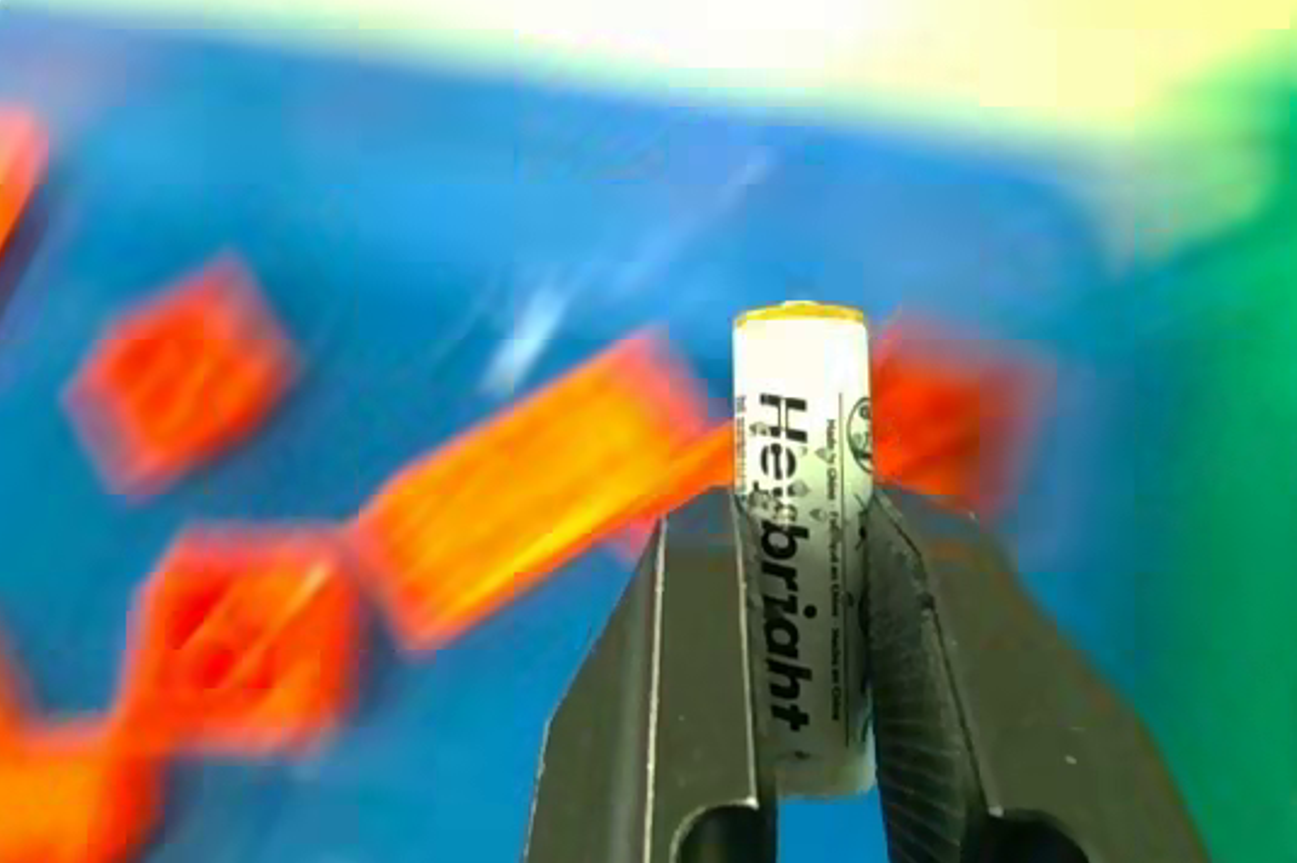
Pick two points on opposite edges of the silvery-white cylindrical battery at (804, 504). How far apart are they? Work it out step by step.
Actual span ≈ 4.8 cm
Edge pixels: (800, 303), (810, 795)
Span in the image = √((810 - 800)² + (795 - 303)²) = 492 px
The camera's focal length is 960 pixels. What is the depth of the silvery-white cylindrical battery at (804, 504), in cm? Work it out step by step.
Distance = focal length × actual span / span in the image = 960 × 4.8 / 492 = 9.4 cm
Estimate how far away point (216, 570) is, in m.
0.171
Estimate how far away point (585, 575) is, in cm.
16.7
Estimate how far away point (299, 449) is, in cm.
18.1
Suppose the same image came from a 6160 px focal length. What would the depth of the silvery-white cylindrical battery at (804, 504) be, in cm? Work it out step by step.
Distance = focal length × actual span / span in the image = 6160 × 4.8 / 492 = 60.1 cm
